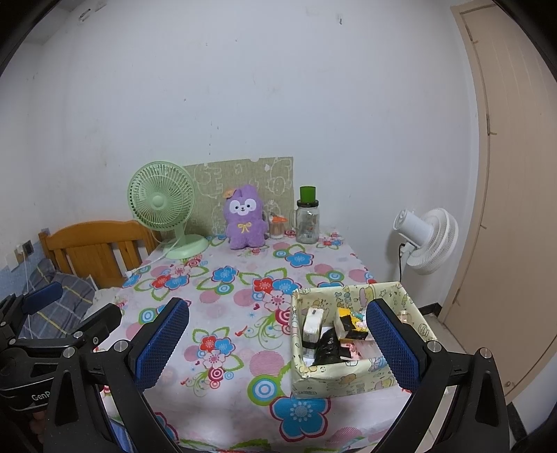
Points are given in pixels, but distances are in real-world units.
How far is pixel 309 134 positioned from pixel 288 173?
16.8cm

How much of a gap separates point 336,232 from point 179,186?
573 millimetres

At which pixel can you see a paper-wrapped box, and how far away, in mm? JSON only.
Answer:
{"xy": [352, 369], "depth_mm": 200}

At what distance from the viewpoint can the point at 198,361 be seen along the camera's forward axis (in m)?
0.313

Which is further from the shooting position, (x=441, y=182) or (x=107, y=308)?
(x=441, y=182)

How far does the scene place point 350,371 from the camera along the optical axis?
0.652 ft

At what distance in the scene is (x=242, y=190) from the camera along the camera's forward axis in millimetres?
755

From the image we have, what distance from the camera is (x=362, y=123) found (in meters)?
0.696

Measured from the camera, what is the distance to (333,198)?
814 millimetres

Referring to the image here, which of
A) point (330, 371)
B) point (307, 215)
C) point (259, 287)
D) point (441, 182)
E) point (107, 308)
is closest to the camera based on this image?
point (107, 308)

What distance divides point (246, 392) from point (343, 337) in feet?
0.555

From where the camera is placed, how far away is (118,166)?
0.676 metres

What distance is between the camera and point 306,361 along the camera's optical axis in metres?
0.308

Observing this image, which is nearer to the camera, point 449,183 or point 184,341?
point 184,341

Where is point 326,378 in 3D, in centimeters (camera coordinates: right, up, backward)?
(5.5, -15.6, -19.9)

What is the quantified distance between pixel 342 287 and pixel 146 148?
82.2 cm

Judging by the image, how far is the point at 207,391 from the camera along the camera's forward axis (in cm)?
25.9

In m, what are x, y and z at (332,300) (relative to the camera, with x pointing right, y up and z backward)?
(0.094, -0.104, -0.343)
